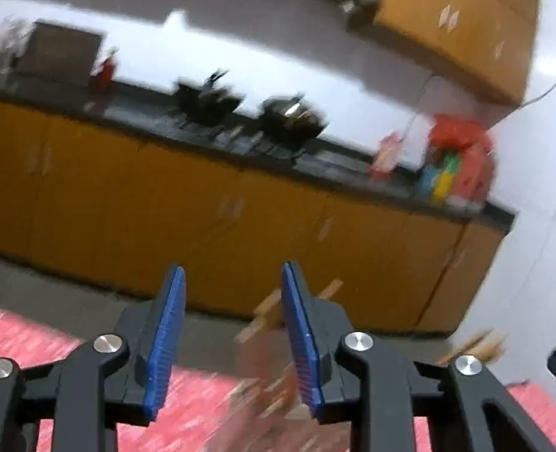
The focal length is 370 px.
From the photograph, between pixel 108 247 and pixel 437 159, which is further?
pixel 437 159

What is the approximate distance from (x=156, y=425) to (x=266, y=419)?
0.527 ft

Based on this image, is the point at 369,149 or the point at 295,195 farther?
the point at 369,149

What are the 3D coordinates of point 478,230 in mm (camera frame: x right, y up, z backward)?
(1065, -51, -1756)

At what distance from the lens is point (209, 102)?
4.603 ft

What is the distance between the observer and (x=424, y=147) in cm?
213.3

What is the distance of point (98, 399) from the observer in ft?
0.207

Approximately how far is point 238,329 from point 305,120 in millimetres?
964

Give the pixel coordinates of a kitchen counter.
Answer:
(138, 108)

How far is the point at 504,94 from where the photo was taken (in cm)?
176.1

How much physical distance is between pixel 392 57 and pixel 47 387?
219.4 cm

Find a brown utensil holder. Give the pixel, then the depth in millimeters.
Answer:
(270,424), 276 millimeters

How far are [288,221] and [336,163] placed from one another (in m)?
0.497

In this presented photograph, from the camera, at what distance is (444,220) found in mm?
1670

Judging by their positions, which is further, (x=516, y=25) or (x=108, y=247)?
(x=516, y=25)

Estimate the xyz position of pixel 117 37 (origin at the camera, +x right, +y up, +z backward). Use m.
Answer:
(-0.788, 0.927, -1.532)

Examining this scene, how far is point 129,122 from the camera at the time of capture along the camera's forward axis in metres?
1.216

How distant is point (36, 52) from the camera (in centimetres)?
139.2

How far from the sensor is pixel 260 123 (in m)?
1.669
